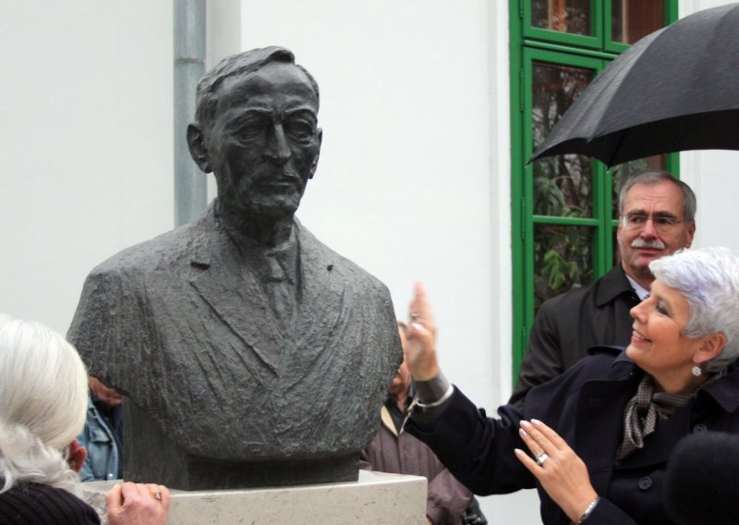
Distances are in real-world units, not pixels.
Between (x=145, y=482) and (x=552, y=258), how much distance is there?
3950 mm

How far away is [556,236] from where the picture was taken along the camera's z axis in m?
7.11

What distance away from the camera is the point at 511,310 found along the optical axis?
21.8 feet

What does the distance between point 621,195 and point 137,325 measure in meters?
2.09

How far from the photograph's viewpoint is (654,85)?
4164mm

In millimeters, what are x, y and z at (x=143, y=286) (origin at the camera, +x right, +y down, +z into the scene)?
(-557, 58, 3369)

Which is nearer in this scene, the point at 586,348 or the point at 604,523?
the point at 604,523

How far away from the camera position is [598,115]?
166 inches

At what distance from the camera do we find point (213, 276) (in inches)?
136

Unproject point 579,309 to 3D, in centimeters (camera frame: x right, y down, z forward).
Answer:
(72, 16, 467)

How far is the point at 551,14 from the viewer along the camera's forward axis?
277 inches

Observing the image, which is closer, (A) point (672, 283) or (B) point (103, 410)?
(A) point (672, 283)

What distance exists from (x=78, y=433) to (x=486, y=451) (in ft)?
4.56

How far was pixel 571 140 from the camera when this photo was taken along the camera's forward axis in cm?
448

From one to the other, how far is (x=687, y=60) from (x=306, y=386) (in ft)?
5.41

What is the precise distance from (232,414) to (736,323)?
1.22m

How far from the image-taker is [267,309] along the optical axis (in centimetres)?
347

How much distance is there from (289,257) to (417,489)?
0.69m

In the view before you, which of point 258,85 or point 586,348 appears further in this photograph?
point 586,348

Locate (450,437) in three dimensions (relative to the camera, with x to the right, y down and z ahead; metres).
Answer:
(0.20, 0.44, 3.42)

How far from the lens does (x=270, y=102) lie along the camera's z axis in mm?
3357
